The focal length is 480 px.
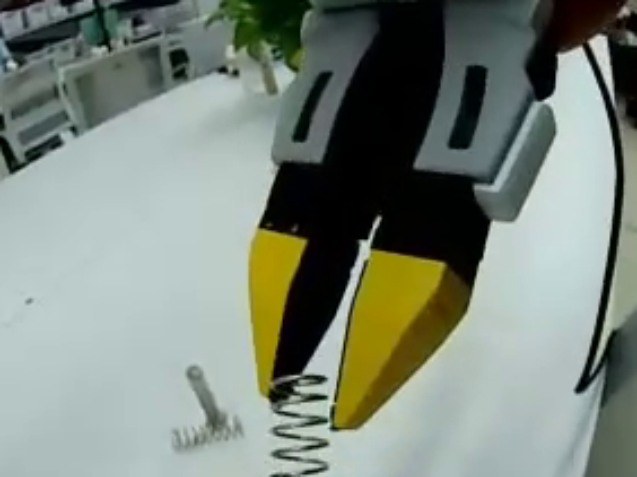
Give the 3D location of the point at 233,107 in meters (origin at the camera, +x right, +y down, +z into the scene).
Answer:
(-0.192, -0.301, 1.052)

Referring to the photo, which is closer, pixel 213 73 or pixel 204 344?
pixel 204 344

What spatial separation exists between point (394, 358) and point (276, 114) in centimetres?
89.5

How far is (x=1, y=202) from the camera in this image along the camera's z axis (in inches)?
33.25

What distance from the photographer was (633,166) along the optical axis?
7.629ft

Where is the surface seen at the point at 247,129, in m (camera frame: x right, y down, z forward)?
(-0.136, -0.209, 0.895)

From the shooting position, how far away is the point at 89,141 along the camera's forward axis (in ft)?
3.50

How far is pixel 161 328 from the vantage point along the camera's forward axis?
0.43 m

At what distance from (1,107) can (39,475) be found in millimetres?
2910

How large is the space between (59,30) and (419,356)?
20.124 ft

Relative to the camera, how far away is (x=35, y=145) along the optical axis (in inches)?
102.88

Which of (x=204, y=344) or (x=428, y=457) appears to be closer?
(x=428, y=457)

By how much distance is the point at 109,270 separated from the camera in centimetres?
53.3

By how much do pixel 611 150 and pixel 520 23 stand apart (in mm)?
650

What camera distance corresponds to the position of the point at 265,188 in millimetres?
653

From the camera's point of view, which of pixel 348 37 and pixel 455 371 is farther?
pixel 455 371

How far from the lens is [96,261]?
558 millimetres
